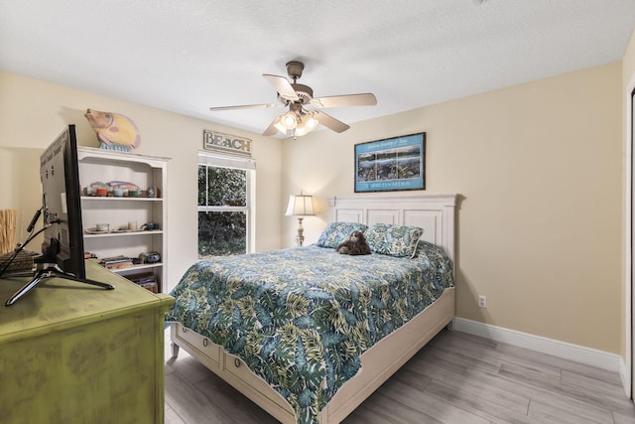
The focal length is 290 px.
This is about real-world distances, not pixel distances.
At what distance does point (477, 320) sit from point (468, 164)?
62.2 inches

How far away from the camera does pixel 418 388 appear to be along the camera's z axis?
6.75 ft

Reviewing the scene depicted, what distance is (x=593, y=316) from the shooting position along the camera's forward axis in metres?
2.38

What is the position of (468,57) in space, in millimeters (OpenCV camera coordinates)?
(1172, -1199, 2271)

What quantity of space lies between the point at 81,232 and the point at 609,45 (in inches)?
129

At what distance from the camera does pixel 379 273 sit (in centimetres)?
217

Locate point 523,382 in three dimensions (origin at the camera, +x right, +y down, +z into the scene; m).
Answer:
(1.51, 1.25, 2.15)

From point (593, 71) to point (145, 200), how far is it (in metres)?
4.34

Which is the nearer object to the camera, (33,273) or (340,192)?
(33,273)

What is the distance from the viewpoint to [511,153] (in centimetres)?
275

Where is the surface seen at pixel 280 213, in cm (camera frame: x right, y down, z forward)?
(-62, 3, 488)

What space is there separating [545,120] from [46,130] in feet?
14.9

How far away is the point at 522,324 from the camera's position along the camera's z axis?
8.87 feet

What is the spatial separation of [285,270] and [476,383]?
1609 millimetres

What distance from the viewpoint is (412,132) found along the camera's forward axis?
11.2 ft

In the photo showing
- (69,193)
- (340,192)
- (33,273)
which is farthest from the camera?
(340,192)

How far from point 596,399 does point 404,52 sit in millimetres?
2747

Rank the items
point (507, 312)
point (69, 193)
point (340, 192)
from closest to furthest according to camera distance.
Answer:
point (69, 193) < point (507, 312) < point (340, 192)

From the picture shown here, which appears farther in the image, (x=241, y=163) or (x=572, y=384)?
(x=241, y=163)

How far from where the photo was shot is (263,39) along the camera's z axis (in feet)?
6.68

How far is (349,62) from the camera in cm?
235

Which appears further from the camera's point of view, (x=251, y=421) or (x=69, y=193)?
(x=251, y=421)

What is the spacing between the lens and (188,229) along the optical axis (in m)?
3.74
